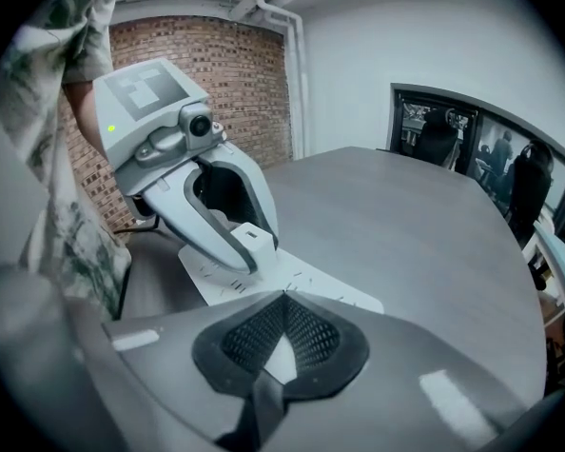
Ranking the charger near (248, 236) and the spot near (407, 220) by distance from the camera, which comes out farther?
the spot near (407, 220)
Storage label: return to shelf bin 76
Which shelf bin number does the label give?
The label gives shelf bin 76.
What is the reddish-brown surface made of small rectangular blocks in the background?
It is a brick wall.
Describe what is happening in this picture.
A pale gripper with a black-and-white marker on top reaches down to a small white block on a flat white piece with slots, on a large grey table in a room.
